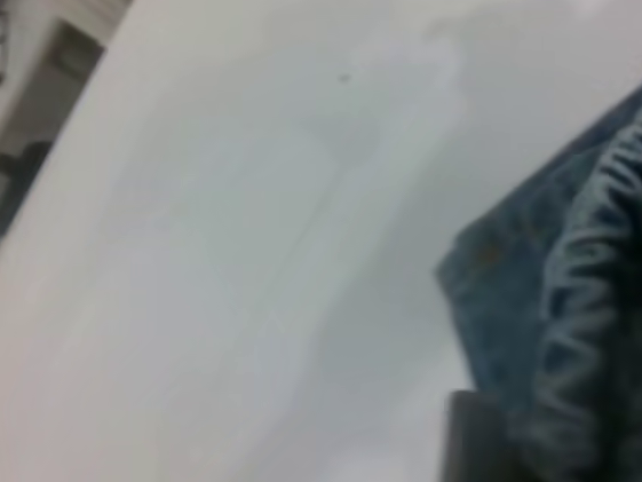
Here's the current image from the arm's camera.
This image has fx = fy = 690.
greater camera distance (the surface at 312,382, the surface at 290,2) ... the surface at 290,2
farther object (the surface at 263,346 | the surface at 32,387) ... the surface at 32,387
the surface at 32,387 distance from the surface at 208,376 ... 218 mm
farther of the surface at 148,155 and the surface at 208,376 ... the surface at 148,155
the surface at 20,323 depth from viewpoint ... 579 mm
the surface at 20,323 to the surface at 290,2 dist ... 343 mm
est. distance the surface at 148,155 to the surface at 312,382 ... 282 mm
